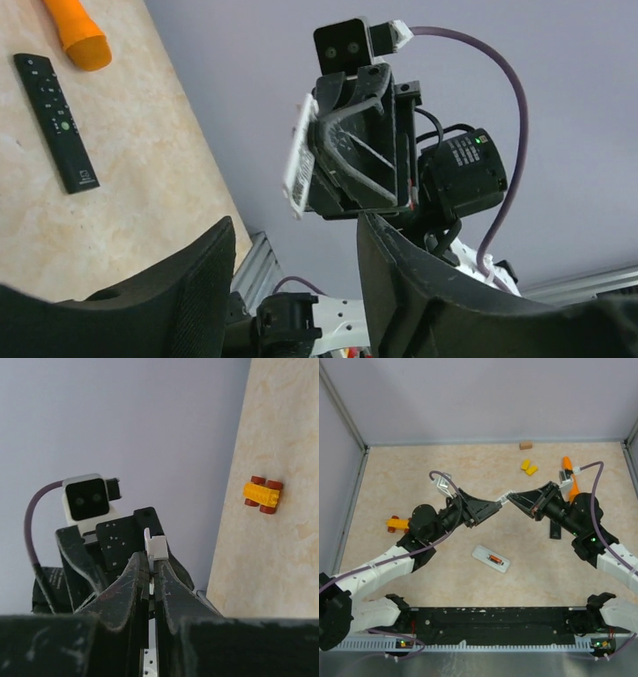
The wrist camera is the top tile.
How wide should I open the fingers to get around the black remote near (56, 123) in cm?
3.5
What's the as-the-crow-flies distance from the long orange cylinder near (67, 11) to the black remote near (56, 123) in cm?
14.5
Depth reading at the black remote near (56, 123) in cm?
39.1
Need the closer of the printed label near (303, 160) and the long orange cylinder near (67, 11) to the camera.
printed label
Give the true size of the black remote near (56, 123) along its longest axis. Give it in cm.
15.0
